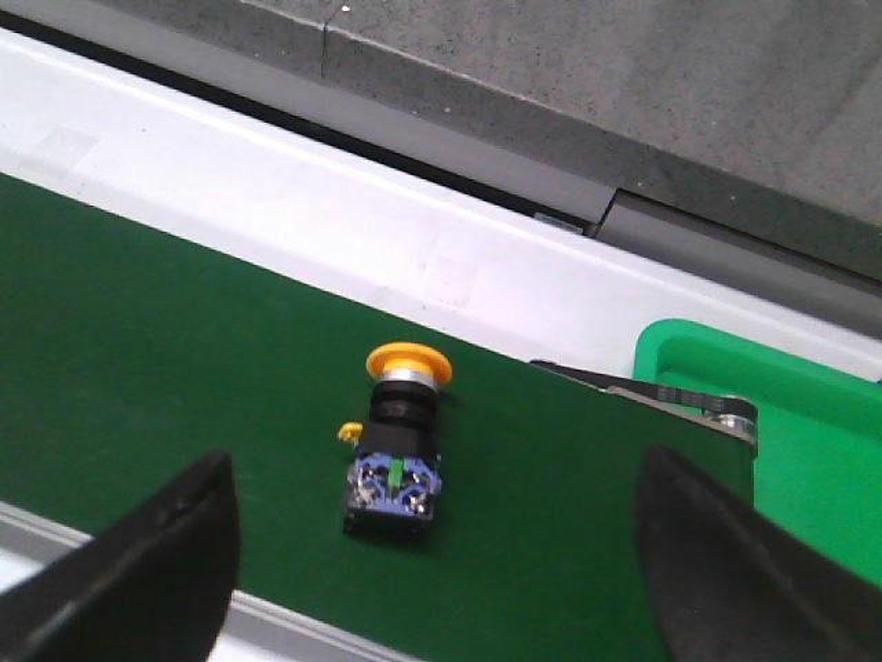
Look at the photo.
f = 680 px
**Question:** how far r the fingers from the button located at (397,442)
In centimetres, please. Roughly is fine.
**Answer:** From the end effector fingertips to the button located at (397,442) it is 16 centimetres.

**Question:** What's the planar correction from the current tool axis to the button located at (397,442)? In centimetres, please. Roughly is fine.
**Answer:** Aligning the claw with the button located at (397,442) in the end effector's frame takes 2 centimetres to the left and 7 centimetres down.

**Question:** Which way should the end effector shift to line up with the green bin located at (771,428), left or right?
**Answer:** With respect to the fingers, the green bin located at (771,428) is located on the right.

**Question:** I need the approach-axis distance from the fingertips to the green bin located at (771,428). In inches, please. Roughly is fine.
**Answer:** Counting only the direction the gripper points, the green bin located at (771,428) is ahead of the jaw tips by 11 inches.

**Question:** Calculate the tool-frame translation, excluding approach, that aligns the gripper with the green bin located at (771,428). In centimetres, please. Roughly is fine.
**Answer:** The sideways and vertical offset from the gripper's axis to the green bin located at (771,428) is 20 centimetres to the right and 15 centimetres down.

